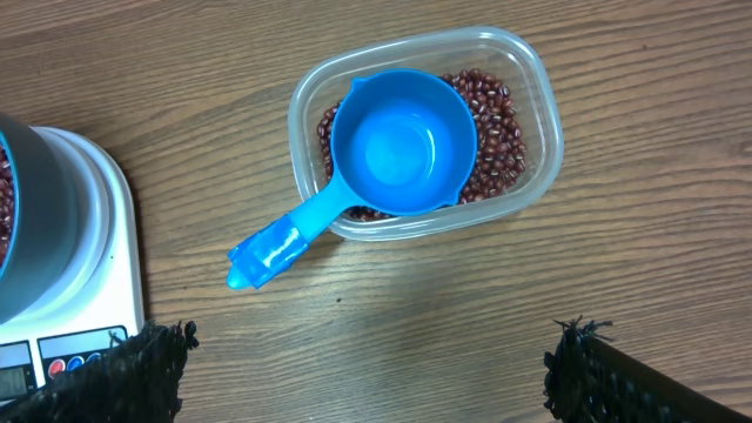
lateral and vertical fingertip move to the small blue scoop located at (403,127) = 20 mm to the right; 13 mm up
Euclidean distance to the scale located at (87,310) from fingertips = 281 mm
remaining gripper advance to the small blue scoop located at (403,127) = 191 mm
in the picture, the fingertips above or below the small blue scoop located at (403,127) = below
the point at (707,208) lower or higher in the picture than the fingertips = higher
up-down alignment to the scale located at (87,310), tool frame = 112 mm down
